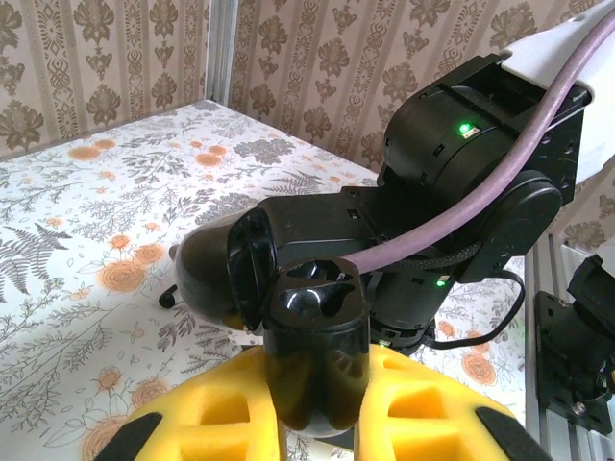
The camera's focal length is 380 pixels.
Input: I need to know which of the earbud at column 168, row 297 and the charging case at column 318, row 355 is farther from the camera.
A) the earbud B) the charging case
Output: A
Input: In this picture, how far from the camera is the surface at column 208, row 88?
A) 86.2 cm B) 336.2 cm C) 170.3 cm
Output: A
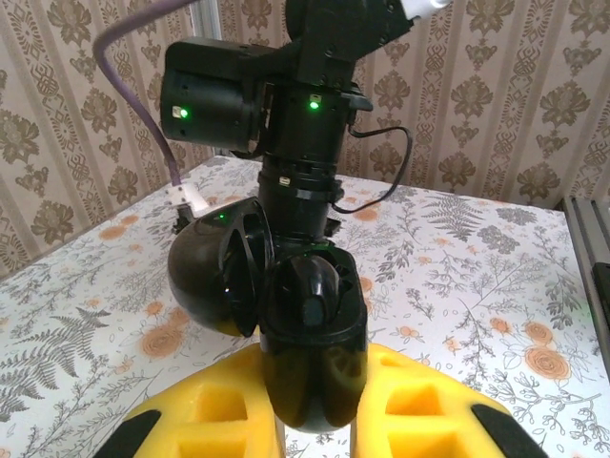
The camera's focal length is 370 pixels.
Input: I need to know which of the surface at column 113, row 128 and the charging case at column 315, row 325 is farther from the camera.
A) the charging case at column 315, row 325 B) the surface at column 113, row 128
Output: B
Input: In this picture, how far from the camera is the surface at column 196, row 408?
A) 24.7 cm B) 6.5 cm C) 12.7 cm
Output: B
